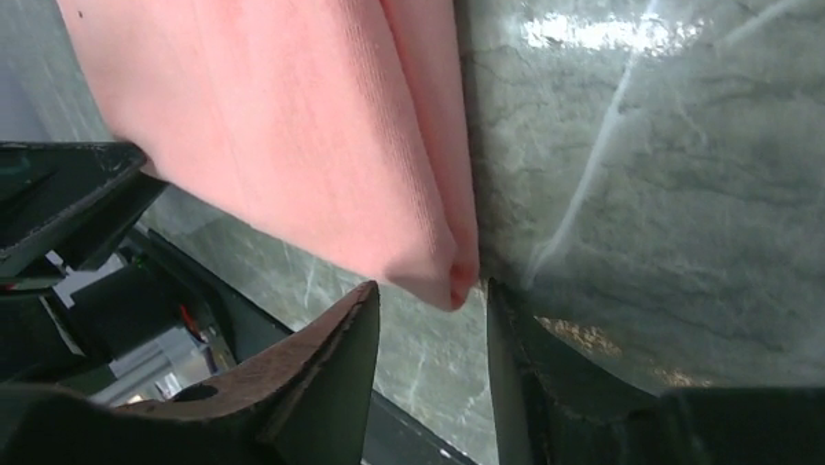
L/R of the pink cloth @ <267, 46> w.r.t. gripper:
Left
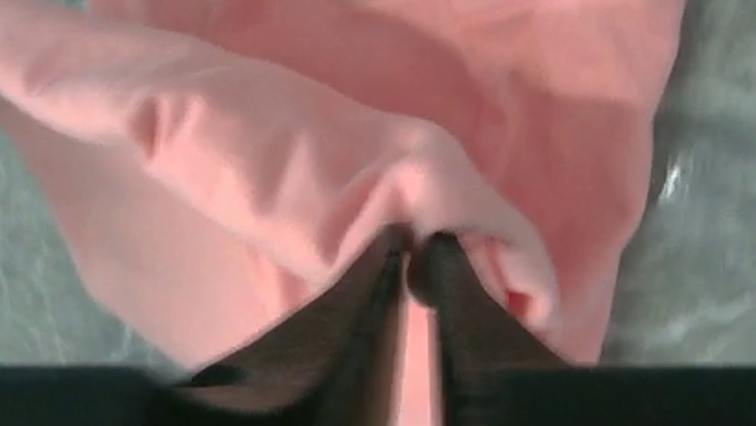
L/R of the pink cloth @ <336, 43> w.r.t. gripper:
Left
